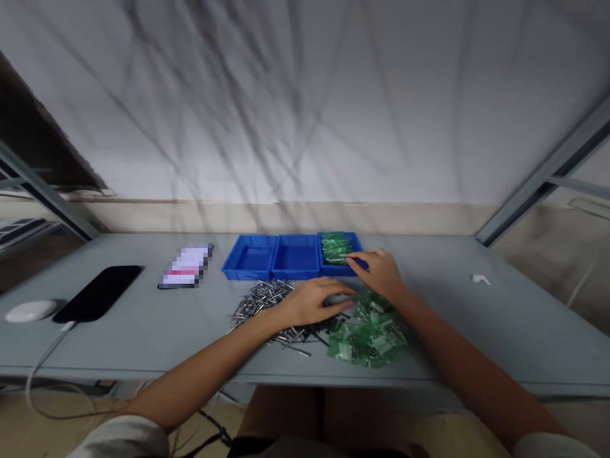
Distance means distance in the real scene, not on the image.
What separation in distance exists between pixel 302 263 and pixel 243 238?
0.169 metres

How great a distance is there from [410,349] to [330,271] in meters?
0.190

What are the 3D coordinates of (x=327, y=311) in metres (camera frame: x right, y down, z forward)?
(0.033, 0.160, 0.296)

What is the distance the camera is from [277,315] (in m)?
0.290

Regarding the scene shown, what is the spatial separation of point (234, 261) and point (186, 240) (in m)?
0.204

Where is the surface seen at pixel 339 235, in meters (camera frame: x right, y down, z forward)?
(0.085, 0.020, 0.489)

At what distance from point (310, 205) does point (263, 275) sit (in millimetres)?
251

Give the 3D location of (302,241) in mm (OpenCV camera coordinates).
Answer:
(-7, 40, 486)

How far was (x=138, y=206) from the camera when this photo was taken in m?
0.516

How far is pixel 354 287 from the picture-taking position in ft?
1.302

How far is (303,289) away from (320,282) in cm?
3.0

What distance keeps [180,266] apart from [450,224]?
0.705m

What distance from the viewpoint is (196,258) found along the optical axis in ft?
1.522

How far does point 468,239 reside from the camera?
1.871ft

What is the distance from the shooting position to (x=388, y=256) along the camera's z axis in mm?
371

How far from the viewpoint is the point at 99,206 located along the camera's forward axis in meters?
0.525

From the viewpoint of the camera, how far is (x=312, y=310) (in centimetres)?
29.0

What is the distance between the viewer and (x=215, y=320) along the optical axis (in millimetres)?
340
